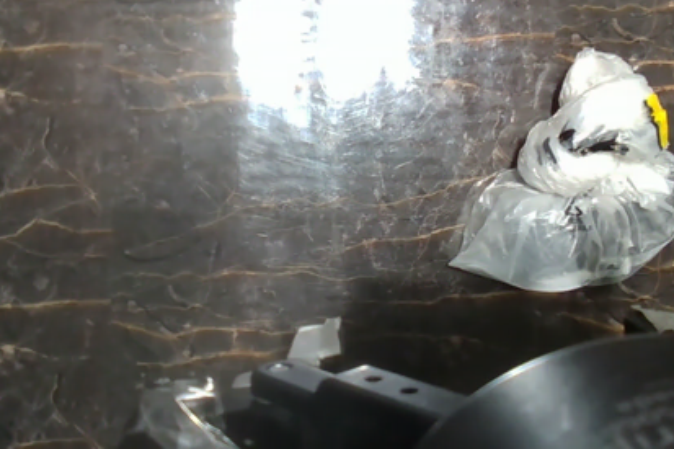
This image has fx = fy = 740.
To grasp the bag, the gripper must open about 12 centimeters.
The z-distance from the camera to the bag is 36 centimeters.
